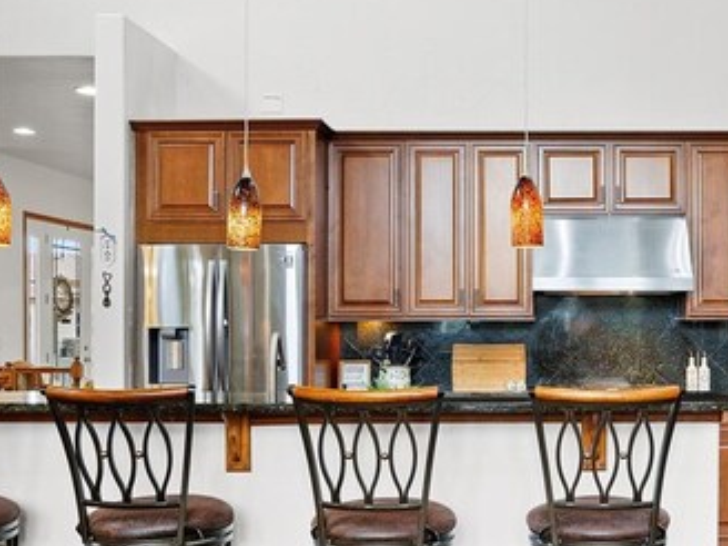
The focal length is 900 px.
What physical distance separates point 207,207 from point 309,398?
9.22 feet

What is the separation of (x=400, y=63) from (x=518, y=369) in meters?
2.00

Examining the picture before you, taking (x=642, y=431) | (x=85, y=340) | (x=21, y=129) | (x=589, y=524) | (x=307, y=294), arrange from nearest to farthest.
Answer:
(x=589, y=524) → (x=642, y=431) → (x=307, y=294) → (x=21, y=129) → (x=85, y=340)

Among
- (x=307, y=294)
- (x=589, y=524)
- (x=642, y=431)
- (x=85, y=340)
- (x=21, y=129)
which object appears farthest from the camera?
(x=85, y=340)

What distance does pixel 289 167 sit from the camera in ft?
16.7

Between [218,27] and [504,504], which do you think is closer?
[504,504]

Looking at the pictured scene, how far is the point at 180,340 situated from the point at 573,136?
2.49 m

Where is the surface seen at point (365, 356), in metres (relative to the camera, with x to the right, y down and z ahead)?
(0.01, 0.52, 5.55)

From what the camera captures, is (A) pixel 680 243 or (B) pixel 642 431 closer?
(B) pixel 642 431

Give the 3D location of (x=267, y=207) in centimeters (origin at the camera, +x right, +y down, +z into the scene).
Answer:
(-52, -35, 507)

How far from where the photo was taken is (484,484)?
118 inches

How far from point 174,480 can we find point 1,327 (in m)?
5.96

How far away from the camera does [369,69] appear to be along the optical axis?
561 cm

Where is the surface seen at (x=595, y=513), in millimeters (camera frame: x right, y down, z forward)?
(668, 694, 2521)

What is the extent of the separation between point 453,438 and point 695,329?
9.65ft

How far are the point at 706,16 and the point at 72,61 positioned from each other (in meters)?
3.83

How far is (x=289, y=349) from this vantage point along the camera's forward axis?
4.88 metres

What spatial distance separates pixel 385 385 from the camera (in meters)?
5.33

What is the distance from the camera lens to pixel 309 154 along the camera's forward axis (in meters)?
5.08

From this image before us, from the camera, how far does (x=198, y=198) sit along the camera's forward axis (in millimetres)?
5126

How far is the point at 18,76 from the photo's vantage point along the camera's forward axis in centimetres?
596

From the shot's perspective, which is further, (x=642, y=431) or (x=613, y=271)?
(x=613, y=271)

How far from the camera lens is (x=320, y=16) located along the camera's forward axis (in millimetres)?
5652
